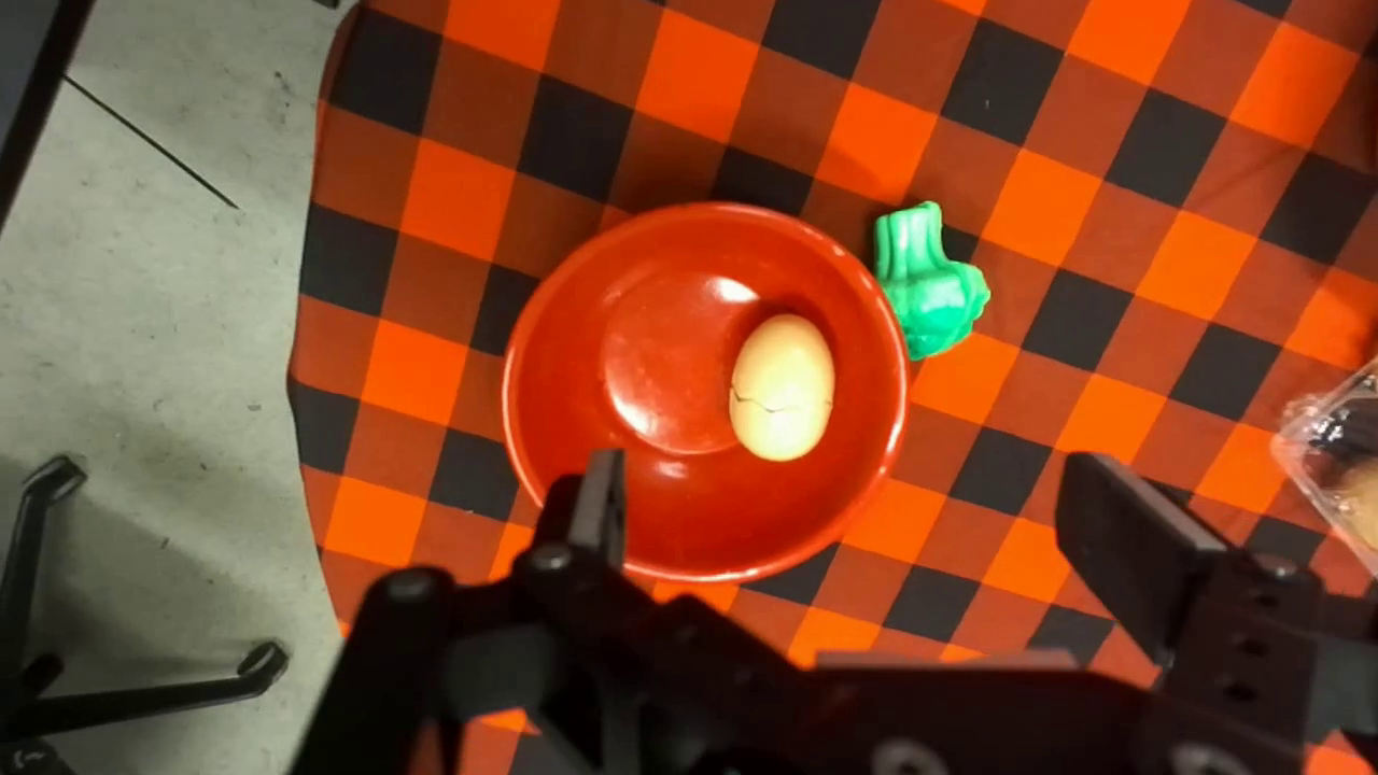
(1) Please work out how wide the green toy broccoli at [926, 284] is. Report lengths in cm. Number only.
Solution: 3.3
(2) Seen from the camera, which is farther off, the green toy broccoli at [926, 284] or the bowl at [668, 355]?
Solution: bowl
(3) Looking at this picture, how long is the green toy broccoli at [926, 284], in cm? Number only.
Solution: 6.0
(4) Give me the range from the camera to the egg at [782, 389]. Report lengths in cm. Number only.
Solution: 32.9
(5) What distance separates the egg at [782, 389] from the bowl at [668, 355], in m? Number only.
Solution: 0.063
